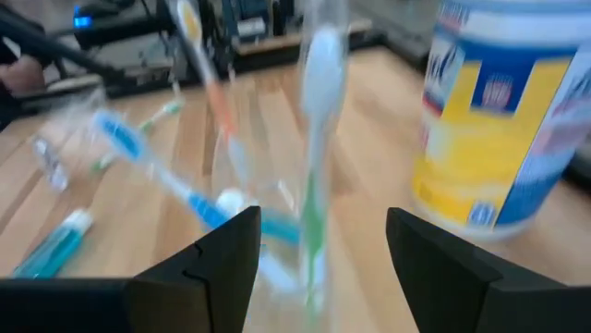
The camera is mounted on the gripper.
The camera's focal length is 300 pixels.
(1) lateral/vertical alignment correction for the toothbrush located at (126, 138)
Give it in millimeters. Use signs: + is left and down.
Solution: [98, -16]
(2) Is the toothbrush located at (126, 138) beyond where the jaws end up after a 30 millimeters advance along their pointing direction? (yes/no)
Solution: Yes.
